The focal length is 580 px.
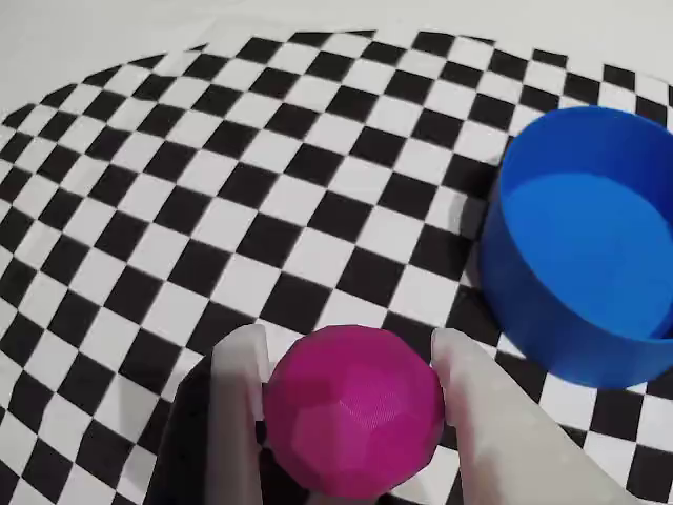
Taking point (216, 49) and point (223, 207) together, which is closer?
point (223, 207)

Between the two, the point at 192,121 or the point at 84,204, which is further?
the point at 192,121

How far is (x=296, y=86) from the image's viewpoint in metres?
0.261

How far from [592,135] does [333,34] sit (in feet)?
0.475

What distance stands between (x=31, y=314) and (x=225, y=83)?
0.473ft

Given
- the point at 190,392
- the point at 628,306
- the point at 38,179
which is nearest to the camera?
the point at 190,392

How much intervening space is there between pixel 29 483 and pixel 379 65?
9.69 inches

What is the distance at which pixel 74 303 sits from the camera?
19.8 cm

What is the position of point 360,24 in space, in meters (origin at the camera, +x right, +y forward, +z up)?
(-0.010, 0.288, 0.119)

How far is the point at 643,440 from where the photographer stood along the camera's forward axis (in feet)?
0.569

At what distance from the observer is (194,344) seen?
191mm

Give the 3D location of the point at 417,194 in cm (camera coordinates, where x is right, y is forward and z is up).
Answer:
(1.6, 22.8, 2.1)

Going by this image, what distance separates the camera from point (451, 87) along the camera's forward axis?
0.860ft

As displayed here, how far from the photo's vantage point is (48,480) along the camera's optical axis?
159mm

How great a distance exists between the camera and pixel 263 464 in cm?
17.0

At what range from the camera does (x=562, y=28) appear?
11.57 inches

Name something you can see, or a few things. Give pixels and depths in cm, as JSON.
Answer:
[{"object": "box", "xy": [590, 263], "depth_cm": 21.4}]

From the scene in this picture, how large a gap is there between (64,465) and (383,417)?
0.139 metres
